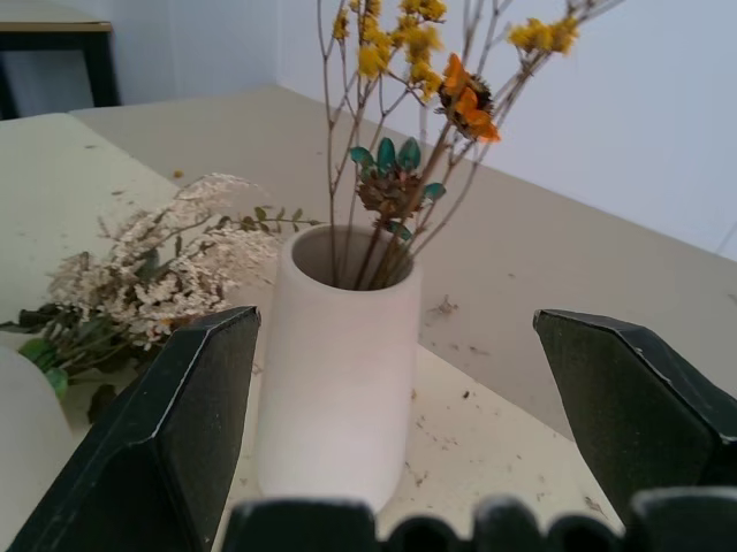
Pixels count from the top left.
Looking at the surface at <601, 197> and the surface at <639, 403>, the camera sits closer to the surface at <639, 403>.
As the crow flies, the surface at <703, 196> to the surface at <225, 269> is 54.6cm.
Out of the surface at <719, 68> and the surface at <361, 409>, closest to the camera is the surface at <361, 409>.
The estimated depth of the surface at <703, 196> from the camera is 52.5cm.
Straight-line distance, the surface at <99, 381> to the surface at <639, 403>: 28.2cm.
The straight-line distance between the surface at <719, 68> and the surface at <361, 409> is 55.0cm.
